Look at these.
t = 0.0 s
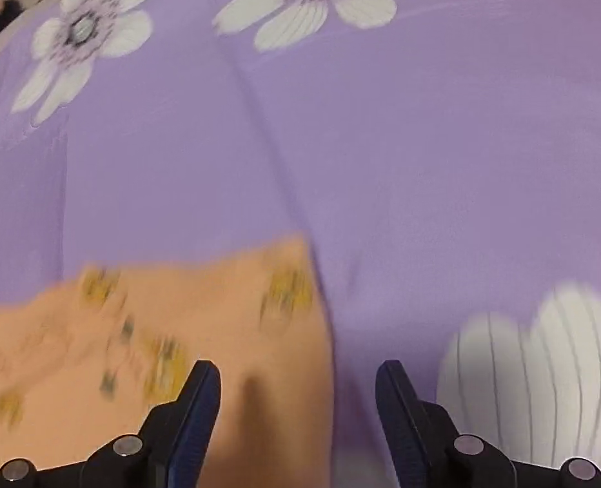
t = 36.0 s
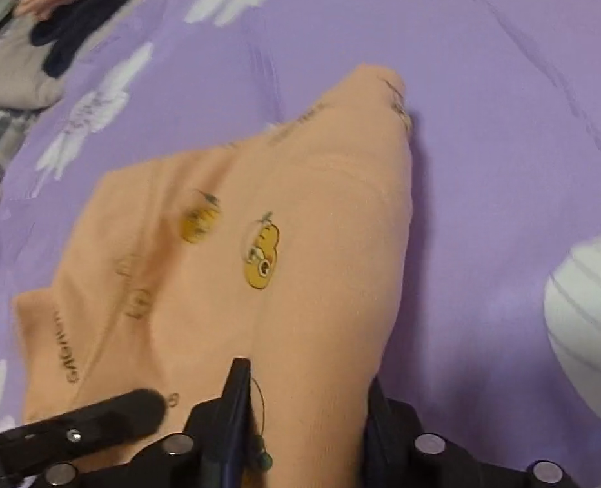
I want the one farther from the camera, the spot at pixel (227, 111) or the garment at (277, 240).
The spot at pixel (227, 111) is the farther one.
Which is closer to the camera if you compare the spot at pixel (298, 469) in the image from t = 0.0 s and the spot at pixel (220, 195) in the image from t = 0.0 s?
The spot at pixel (298, 469) in the image from t = 0.0 s, by the look of it.
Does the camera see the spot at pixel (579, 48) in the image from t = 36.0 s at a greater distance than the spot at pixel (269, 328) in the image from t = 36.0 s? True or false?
True
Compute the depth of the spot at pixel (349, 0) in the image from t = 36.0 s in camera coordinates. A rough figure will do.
That's 28 centimeters.
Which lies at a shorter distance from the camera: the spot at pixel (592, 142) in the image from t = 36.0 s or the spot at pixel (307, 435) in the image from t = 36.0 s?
Pretty sure it's the spot at pixel (307, 435) in the image from t = 36.0 s.
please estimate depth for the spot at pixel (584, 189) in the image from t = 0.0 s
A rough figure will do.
Somewhere near 16 centimeters.
